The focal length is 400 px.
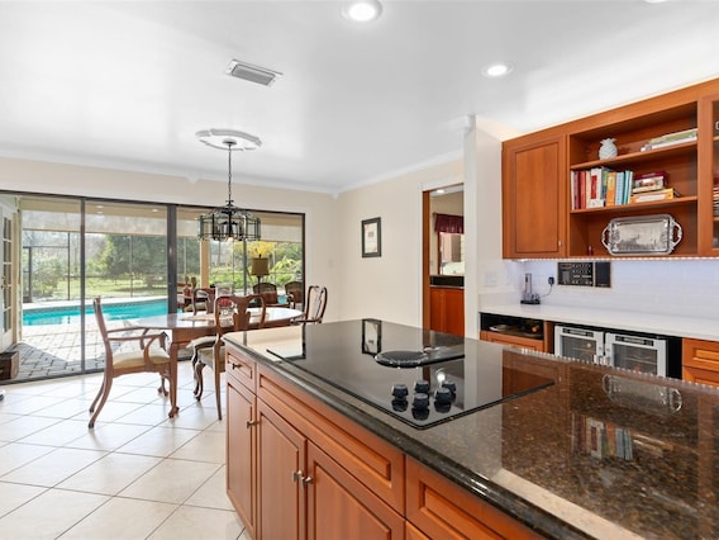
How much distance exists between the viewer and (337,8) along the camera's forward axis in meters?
1.87

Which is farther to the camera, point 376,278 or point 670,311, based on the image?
point 376,278

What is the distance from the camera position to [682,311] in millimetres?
2693

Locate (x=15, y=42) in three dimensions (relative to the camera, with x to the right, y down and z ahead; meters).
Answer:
(-1.82, -1.21, 2.17)

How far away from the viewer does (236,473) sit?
1.83 metres

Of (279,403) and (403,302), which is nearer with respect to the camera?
(279,403)

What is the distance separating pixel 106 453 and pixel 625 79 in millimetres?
4229

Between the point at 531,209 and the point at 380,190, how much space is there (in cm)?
240

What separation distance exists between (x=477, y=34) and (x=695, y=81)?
1.73 metres

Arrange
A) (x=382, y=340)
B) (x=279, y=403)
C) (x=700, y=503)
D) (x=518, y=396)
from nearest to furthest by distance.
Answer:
(x=700, y=503) → (x=518, y=396) → (x=279, y=403) → (x=382, y=340)

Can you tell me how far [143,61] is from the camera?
2338mm

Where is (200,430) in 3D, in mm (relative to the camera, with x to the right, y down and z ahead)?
(-1188, 1201, 3028)

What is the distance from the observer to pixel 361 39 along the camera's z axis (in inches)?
83.8

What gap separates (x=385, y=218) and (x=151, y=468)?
3667mm

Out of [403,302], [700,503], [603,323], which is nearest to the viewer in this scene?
[700,503]

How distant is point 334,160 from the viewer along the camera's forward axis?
451 centimetres

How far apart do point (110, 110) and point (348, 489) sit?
10.7 feet

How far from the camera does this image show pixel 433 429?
833mm

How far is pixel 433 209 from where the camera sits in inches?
273

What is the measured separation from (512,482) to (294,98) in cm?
280

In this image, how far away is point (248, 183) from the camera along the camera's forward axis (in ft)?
17.7

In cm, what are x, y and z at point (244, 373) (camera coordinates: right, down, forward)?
(-49, 44, 171)

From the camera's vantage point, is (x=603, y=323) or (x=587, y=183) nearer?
(x=603, y=323)
